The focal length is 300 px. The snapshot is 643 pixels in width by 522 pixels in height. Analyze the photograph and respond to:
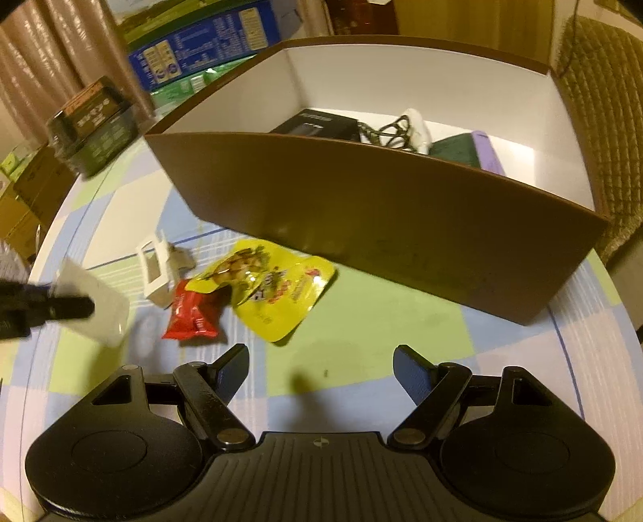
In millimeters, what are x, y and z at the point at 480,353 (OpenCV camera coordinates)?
(112, 56, 179)

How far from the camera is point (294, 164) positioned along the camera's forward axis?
0.163 metres

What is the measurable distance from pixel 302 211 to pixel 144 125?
593mm

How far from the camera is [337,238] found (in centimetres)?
21.0

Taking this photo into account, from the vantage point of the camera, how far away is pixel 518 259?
134mm

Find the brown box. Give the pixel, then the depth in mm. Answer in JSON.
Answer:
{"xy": [382, 209], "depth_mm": 161}

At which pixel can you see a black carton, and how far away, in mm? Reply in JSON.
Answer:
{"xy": [318, 125], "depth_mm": 283}

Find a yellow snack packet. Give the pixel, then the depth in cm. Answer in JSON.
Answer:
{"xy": [273, 289], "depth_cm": 23.3}

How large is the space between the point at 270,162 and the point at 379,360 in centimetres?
14.7

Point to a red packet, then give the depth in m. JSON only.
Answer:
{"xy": [193, 313], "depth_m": 0.215}

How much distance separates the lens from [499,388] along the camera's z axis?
0.227 ft

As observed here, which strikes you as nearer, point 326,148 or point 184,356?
point 326,148

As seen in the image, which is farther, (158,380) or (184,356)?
(184,356)

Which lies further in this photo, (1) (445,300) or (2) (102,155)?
(2) (102,155)

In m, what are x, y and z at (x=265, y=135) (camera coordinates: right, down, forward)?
(-0.030, -0.077, 0.154)

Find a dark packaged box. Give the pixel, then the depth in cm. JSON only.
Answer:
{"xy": [95, 125], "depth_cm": 40.3}

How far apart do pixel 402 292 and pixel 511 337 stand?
0.091 m

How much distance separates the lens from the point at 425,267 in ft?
0.610

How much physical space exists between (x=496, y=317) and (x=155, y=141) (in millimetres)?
308

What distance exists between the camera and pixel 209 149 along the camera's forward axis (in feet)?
0.620

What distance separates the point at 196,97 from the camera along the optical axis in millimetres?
248

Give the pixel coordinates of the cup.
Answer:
[97, 309]

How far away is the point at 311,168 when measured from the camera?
161 millimetres
